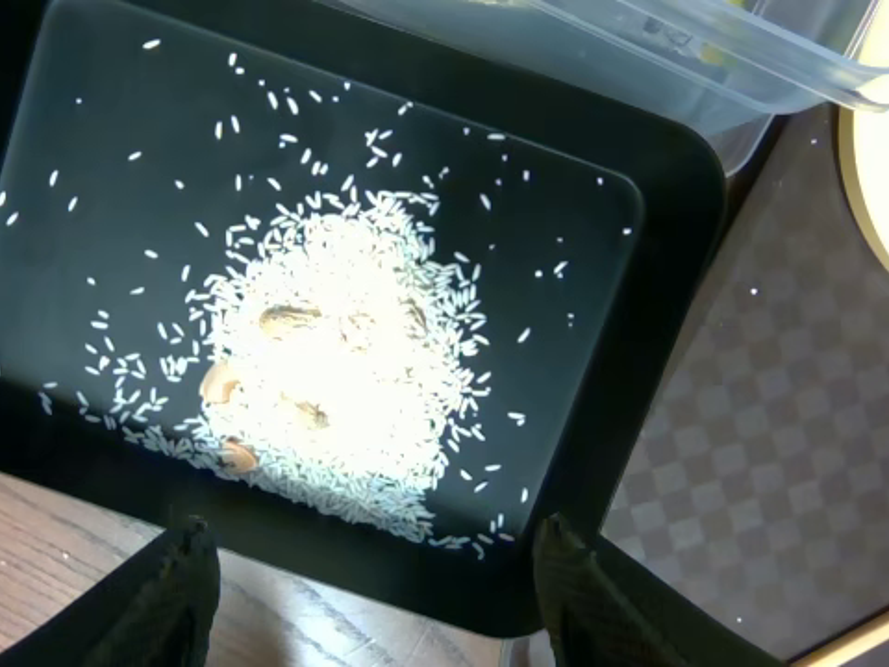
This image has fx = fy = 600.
[request] You're trying to reach the black tray at [586, 369]. Move left or right?
[reply] right
[request] How far in front of the end effector tip, along its axis, is the black tray at [586, 369] (cm)? Number only.
[reply] 13.8
